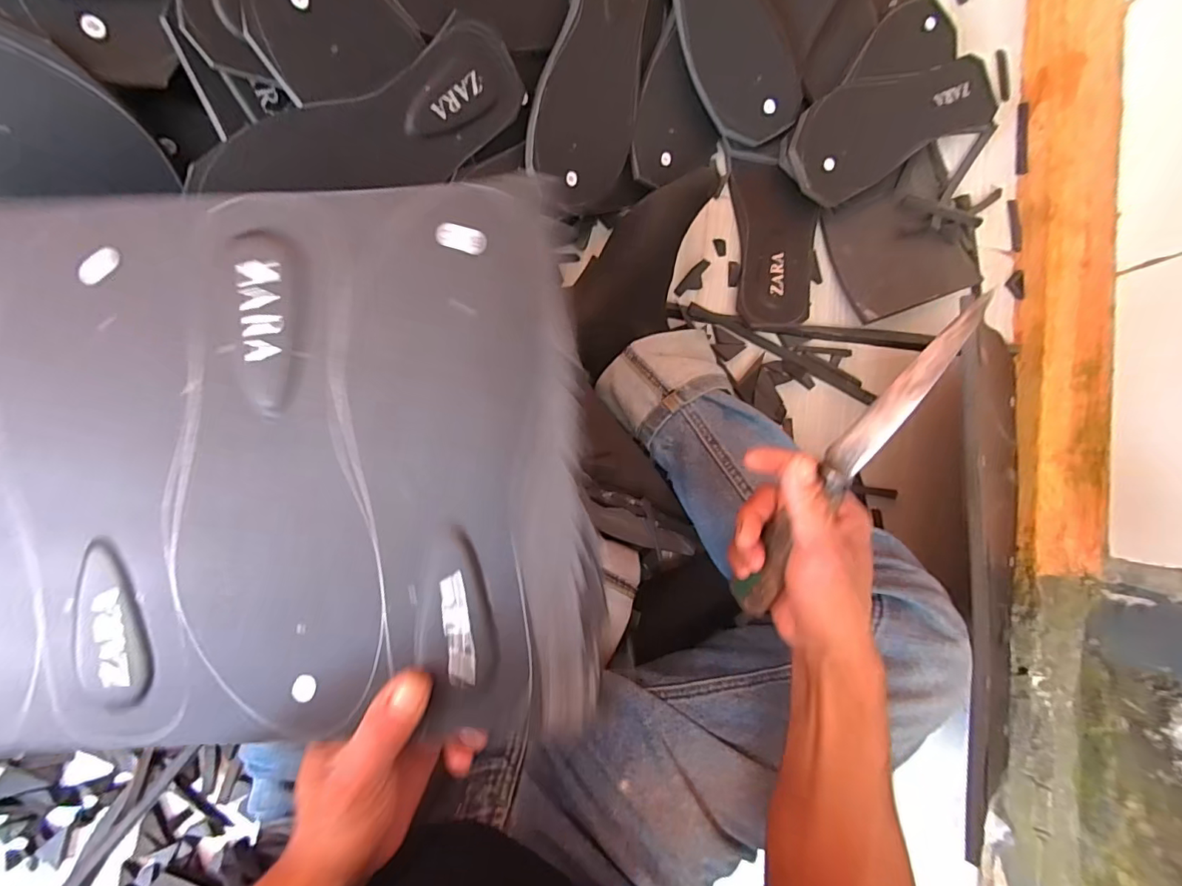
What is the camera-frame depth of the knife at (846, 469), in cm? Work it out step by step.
Opposite edges: (987, 290), (746, 614)
True size parallel to the image plane ~ 22.9 cm
Size in the image = sqrt((987 - 746)**2 + (614 - 290)**2) = 404 px
Focal length ~ 500 px
Distance = focal length * true size / size in the image = 500 * 22.9 / 404 = 28.3 cm
